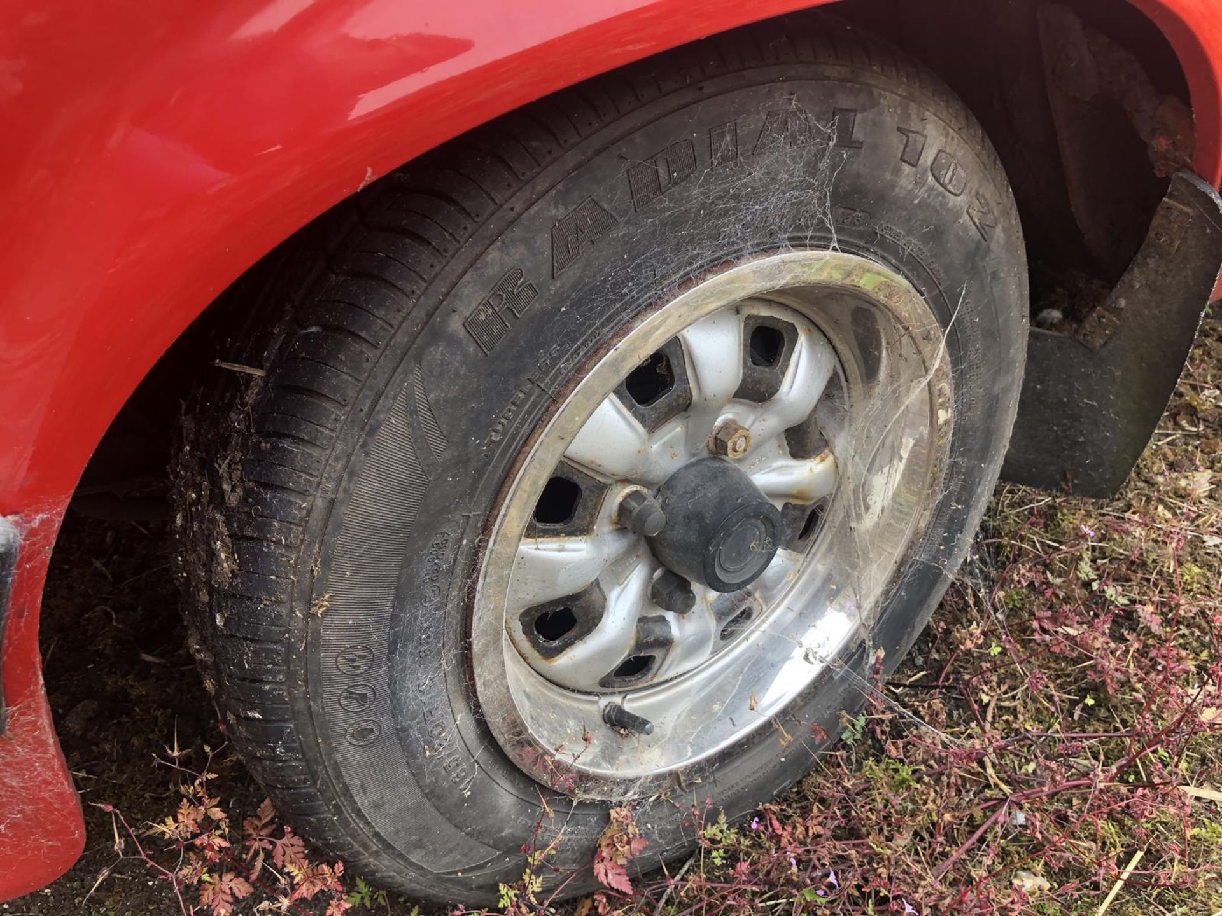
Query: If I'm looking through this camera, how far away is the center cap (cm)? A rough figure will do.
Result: ~72 centimetres.
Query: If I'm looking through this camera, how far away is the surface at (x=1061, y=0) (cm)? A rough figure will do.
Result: ~69 centimetres.
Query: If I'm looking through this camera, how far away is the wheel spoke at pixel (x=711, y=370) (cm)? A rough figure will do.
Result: ~69 centimetres.
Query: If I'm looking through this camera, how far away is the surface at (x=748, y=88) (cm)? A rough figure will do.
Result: ~58 centimetres.
